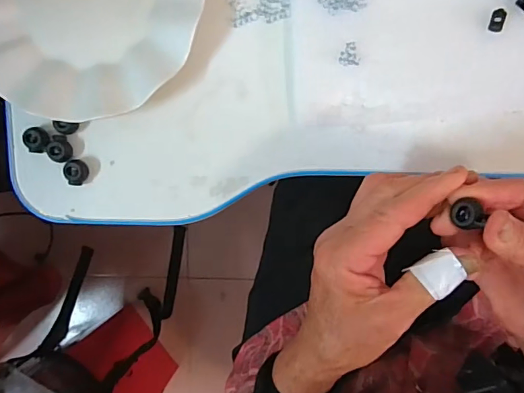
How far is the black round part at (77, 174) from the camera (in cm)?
34.8
